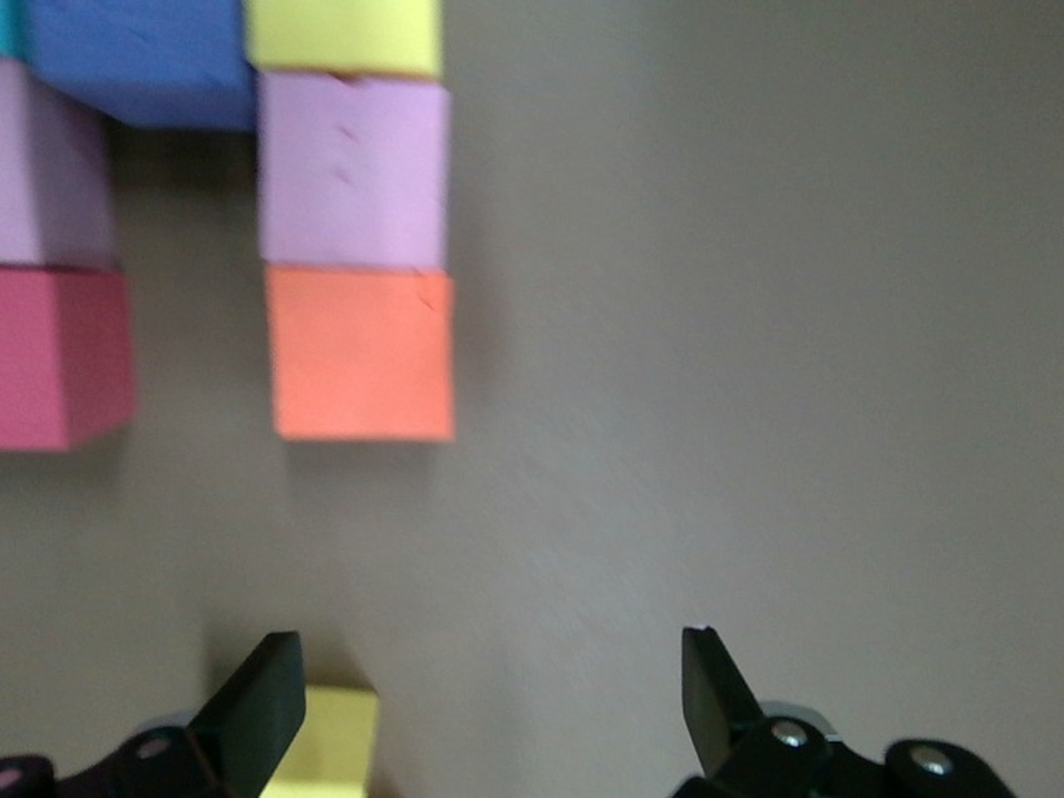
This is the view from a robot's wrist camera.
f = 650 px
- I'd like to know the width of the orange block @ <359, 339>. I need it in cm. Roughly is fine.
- 6 centimeters
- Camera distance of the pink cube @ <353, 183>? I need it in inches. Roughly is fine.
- 8 inches
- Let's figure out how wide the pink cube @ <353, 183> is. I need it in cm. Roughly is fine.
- 6 centimeters
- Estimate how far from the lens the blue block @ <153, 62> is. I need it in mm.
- 202 millimeters
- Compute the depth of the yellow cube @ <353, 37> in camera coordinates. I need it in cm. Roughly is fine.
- 21 centimeters
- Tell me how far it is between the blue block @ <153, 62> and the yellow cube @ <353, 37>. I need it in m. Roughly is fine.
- 0.06 meters
